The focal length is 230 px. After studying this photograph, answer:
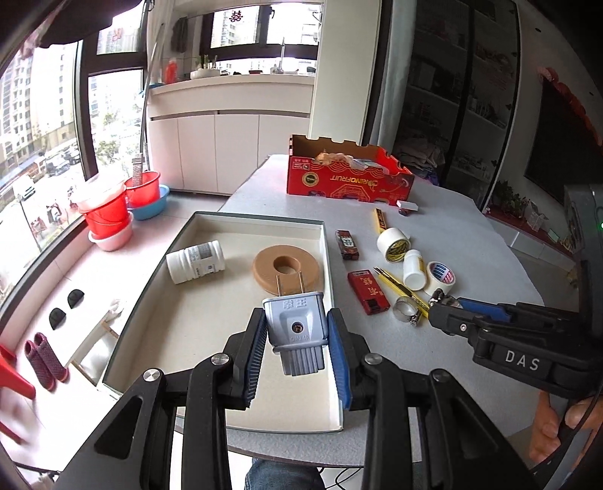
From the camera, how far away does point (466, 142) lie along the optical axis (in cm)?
115.0

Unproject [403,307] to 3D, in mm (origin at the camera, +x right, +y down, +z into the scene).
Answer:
(139, 64, 273)

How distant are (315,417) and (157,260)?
3.734ft

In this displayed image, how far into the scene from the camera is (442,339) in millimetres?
238

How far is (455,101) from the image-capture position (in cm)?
96.6

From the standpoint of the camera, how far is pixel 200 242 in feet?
1.083

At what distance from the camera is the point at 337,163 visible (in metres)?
0.441

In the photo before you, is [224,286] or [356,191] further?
[356,191]

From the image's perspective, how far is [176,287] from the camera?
259mm

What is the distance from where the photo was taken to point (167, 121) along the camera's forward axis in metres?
1.157

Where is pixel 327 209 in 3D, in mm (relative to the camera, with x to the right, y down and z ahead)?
(63, -98, 458)

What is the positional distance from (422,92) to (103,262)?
2150mm

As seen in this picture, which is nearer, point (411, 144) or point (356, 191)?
point (356, 191)

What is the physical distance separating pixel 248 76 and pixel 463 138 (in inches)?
56.61

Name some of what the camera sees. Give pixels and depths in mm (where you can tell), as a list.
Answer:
- grey plastic two-pin plug [297,326]: 109 mm
- shallow white rectangular tray [323,260]

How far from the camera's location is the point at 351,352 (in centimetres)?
8.3

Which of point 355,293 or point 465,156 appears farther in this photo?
point 465,156

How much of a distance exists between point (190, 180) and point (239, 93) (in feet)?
2.300
